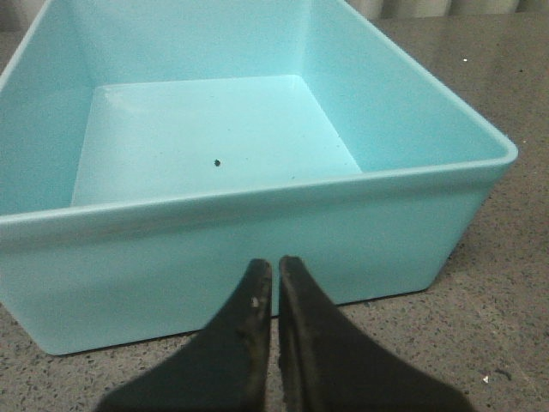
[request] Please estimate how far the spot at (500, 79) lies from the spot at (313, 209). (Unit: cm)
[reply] The spot at (500, 79) and the spot at (313, 209) are 40.8cm apart.
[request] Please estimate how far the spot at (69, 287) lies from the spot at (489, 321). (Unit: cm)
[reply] The spot at (69, 287) and the spot at (489, 321) are 21.8cm apart.
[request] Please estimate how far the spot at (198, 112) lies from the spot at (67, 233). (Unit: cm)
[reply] The spot at (198, 112) and the spot at (67, 233) are 25.1cm apart.
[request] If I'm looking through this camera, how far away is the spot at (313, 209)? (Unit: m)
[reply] The distance from the camera to the spot at (313, 209) is 0.177m.
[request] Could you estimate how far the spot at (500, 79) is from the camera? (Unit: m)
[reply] In this image, the depth of the spot at (500, 79) is roughly 0.481m.
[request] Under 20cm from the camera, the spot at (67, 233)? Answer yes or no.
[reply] Yes.
